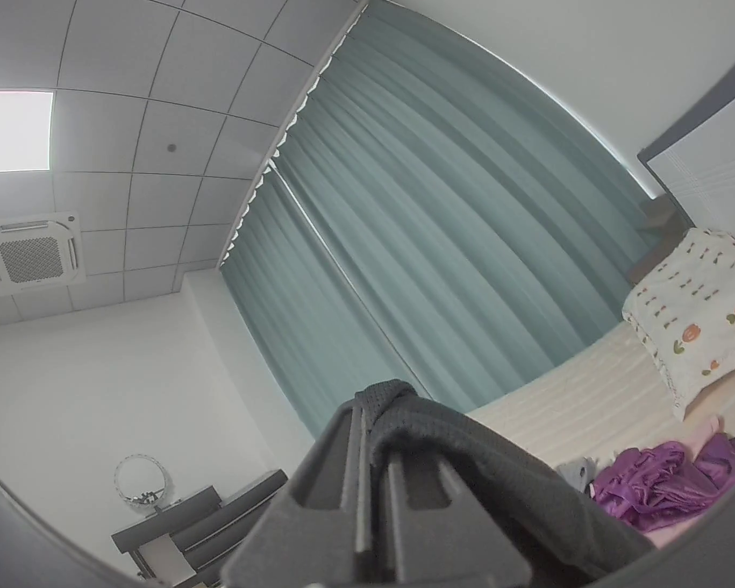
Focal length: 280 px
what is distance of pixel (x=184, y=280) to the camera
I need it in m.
2.98 meters
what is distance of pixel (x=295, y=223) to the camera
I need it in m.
2.27 meters
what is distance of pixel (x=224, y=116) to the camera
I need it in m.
1.69 meters
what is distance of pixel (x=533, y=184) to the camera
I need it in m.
1.22 meters
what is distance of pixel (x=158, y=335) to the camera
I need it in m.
2.72 meters
